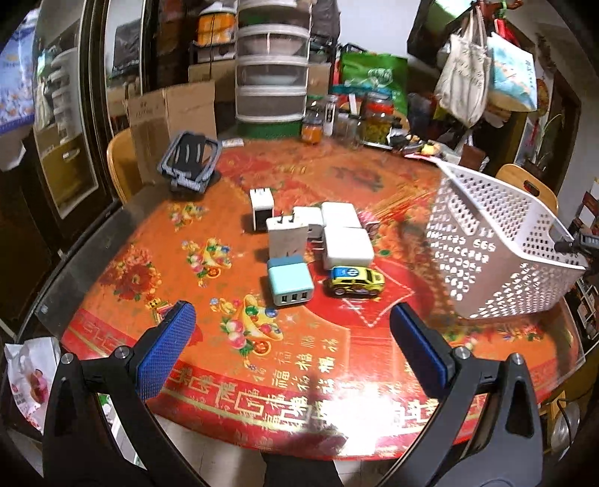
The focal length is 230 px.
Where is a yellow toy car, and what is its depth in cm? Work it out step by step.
Position in the image: (354, 282)
Opposite edges: (354, 294), (355, 266)
Size in the image = √((355 - 354)² + (294 - 266)²) = 28 px
Actual size ≈ 3.3 cm
Distance = focal length × actual size / size in the image = 230 × 3.3 / 28 = 27.1 cm
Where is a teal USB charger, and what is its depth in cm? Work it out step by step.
Position in the image: (290, 284)
Opposite edges: (286, 256), (295, 304)
Size in the image = √((295 - 286)² + (304 - 256)²) = 49 px
Actual size ≈ 5.5 cm
Distance = focal length × actual size / size in the image = 230 × 5.5 / 49 = 25.8 cm
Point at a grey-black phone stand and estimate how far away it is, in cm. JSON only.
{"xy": [191, 163], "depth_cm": 41.7}
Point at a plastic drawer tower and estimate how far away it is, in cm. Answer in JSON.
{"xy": [271, 67], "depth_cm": 60.2}
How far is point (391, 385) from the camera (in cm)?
18.1
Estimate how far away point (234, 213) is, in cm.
39.0
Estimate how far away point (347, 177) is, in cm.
52.8
